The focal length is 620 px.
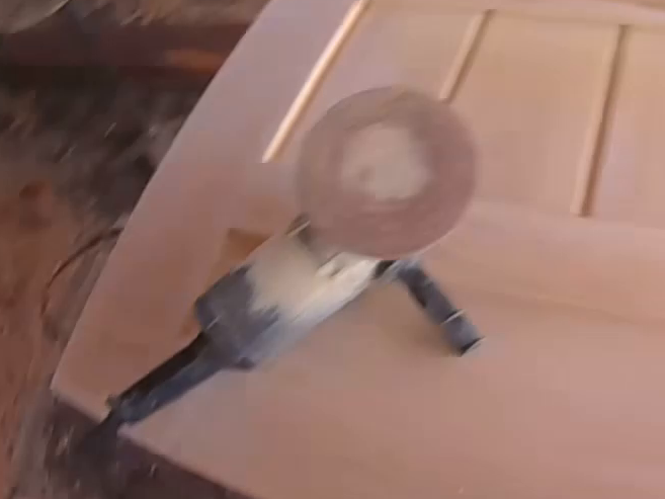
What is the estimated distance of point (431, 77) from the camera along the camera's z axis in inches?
33.96

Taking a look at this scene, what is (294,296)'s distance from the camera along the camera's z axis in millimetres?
638

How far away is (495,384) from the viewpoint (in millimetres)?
593

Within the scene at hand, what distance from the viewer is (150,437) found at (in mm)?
721

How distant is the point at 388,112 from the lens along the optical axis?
610 millimetres

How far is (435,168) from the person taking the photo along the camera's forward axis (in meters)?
0.58

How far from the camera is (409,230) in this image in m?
0.57
